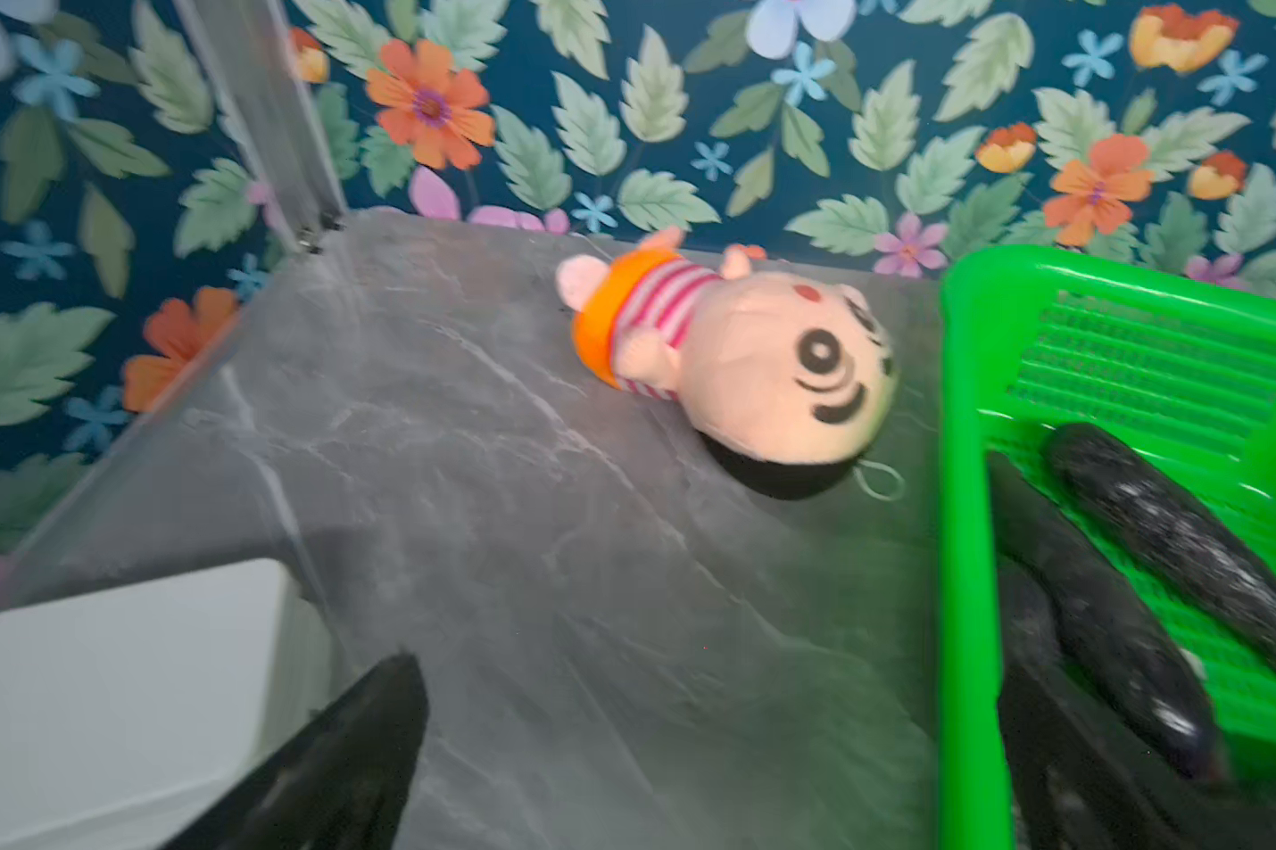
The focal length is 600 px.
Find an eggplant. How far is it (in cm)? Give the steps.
Position in the image: (1154, 516)
Edges: (1199, 607), (1248, 547)
Span in pixels = √((1248 - 1199)² + (607 - 547)²) = 77 px
True span ≈ 3.4 cm
Distance from the camera = focal length × true span / span in pixels = 600 × 3.4 / 77 = 26.5 cm
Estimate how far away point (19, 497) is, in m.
0.299
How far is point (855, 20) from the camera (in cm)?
38.8
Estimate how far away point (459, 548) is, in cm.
27.7
